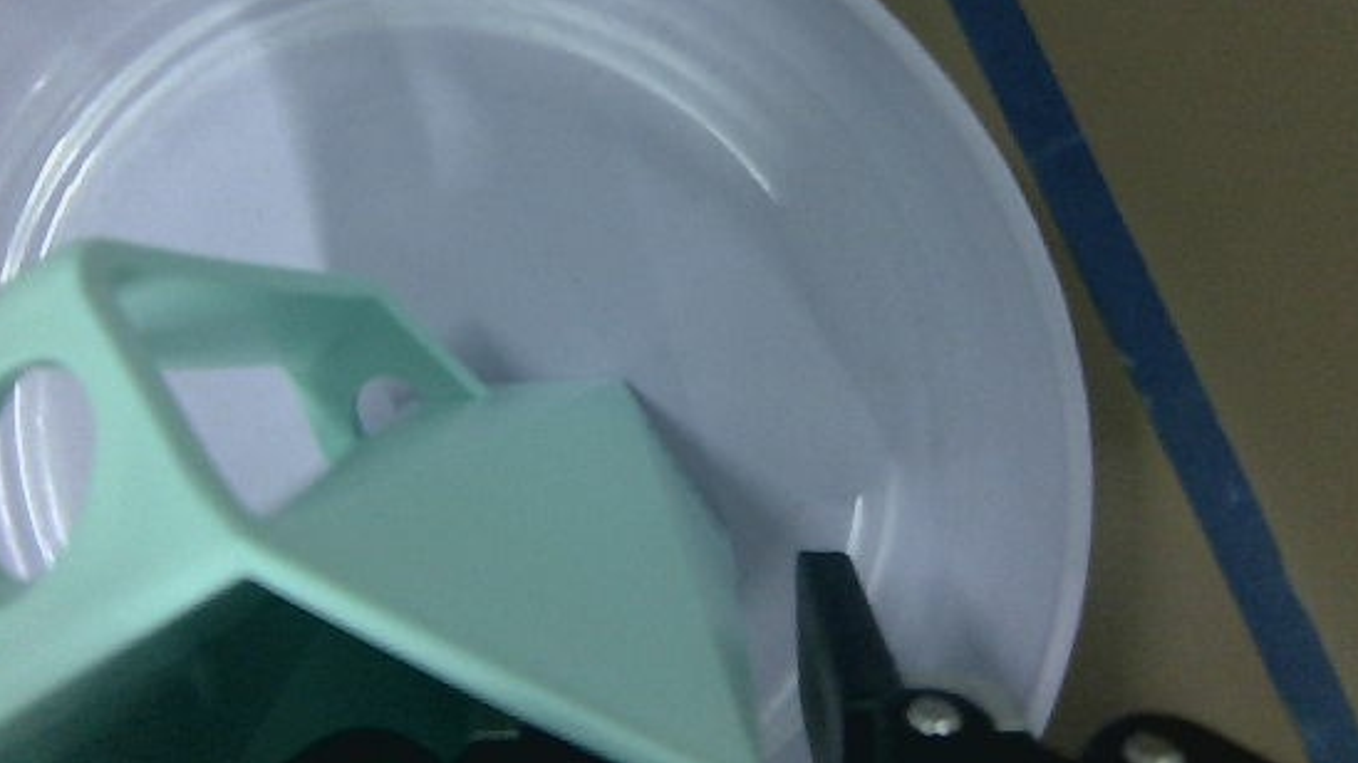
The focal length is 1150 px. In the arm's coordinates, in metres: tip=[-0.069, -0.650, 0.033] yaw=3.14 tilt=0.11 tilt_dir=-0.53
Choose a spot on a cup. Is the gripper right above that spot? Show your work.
Cup: pixel (380, 580)
Spot straight below the gripper: (726, 562)
Offset right in the picture ≈ -0.025 m
Offset up in the picture ≈ 0.033 m
Picture right, in the arm's axes = (cos(yaw), sin(yaw)) = (cos(3.14), sin(3.14)) = (-1.000, 0.002)
Picture up, in the arm's axes = (-sin(yaw), cos(yaw)) = (-0.002, -1.000)
Move = offset right × picture right + offset up × picture up = -0.025 × (-1.000, 0.002) + 0.033 × (-0.002, -1.000) = (0.025, -0.033) m
Target = tip + move = (-0.069, -0.650) + (0.025, -0.033) = (-0.044, -0.683) m
Length of the move = √(0.025² + (-0.033)²) = 0.041 m
Lined up (within 0.02 m)? 0.041 ≥ 0.02, so no
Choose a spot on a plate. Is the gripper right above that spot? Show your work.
Plate: pixel (650, 82)
Spot straight below the gripper: (726, 562)
Offset right in the picture ≈ -0.011 m
Offset up in the picture ≈ 0.077 m
Picture right, in the arm's axes = (cos(yaw), sin(yaw)) = (cos(3.14), sin(3.14)) = (-1.000, 0.002)
Picture up, in the arm's axes = (-sin(yaw), cos(yaw)) = (-0.002, -1.000)
Move = offset right × picture right + offset up × picture up = -0.011 × (-1.000, 0.002) + 0.077 × (-0.002, -1.000) = (0.011, -0.077) m
Target = tip + move = (-0.069, -0.650) + (0.011, -0.077) = (-0.058, -0.727) m
Length of the move = √(0.011² + (-0.077)²) = 0.078 m
Lined up (within 0.02 m)? 0.078 ≥ 0.02, so no
